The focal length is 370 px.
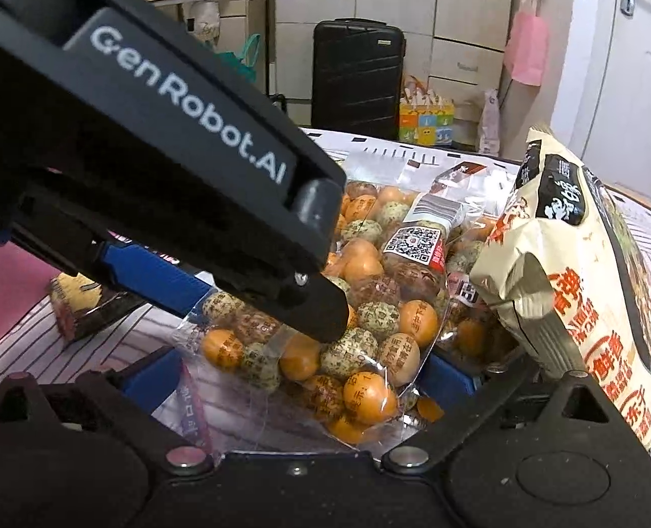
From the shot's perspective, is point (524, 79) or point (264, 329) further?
point (524, 79)

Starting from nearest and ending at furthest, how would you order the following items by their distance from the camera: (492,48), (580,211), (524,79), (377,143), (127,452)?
(127,452) → (580,211) → (377,143) → (524,79) → (492,48)

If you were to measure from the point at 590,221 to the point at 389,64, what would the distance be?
140.8 cm

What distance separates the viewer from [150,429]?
6.1 centimetres

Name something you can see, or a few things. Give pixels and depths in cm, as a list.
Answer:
- black suitcase (356, 77): 135.4 cm

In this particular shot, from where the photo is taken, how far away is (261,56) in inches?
56.60

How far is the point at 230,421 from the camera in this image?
0.145m

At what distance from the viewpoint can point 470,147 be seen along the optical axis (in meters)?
1.612

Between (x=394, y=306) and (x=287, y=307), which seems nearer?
(x=287, y=307)

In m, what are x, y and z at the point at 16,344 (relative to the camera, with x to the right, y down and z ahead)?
(-0.180, 0.048, 0.163)

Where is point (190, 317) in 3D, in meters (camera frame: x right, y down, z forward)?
(-0.054, 0.022, 0.145)

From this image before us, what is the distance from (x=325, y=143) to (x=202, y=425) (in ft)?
1.110

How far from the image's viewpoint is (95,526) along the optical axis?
3.6cm

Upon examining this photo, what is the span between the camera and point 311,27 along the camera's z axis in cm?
140.7

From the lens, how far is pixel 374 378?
0.114 metres

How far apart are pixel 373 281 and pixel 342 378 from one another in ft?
0.132

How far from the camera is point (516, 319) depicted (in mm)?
105

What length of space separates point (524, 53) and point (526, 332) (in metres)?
1.323
